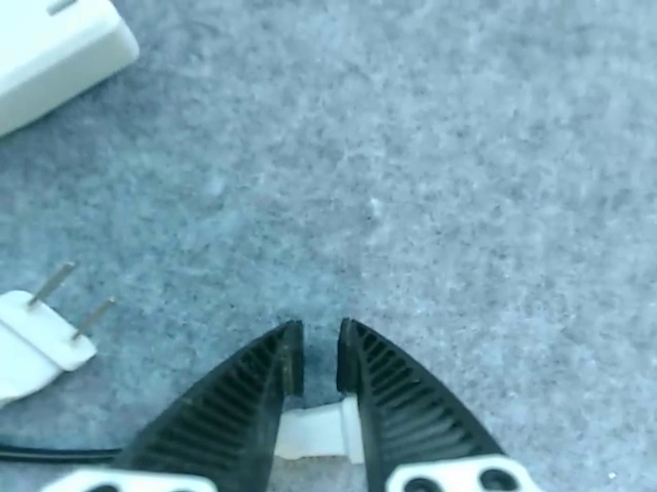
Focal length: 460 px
How much extra distance from the camera does the surface at (641,383) have compared with the surface at (43,25)? approx. 3.2 centimeters
Say whether the surface at (608,188) is located less than 30 centimeters from the camera that shot this. yes
What's the z-distance of the surface at (35,418) from the camera? approx. 14.1 centimeters
